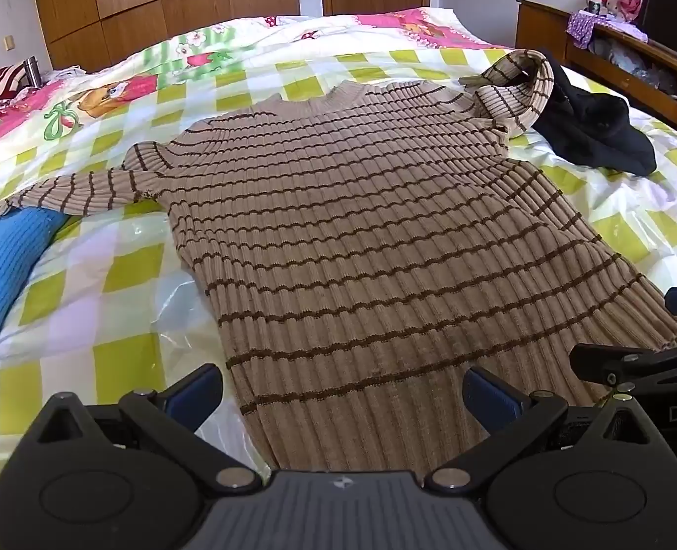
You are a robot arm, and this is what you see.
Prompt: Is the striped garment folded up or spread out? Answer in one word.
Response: Spread

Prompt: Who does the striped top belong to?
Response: The photo doesn't show who owns it, so I can't tell.

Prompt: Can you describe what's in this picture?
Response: A brown ribbed top with dark stripes lies on a yellow-green and white checked covering, with black and blue items beside it, a colorful patterned cloth behind it, and black gripper parts in the foreground.

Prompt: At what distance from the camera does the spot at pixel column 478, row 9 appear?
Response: The spot at pixel column 478, row 9 sits about 193.6 cm away.

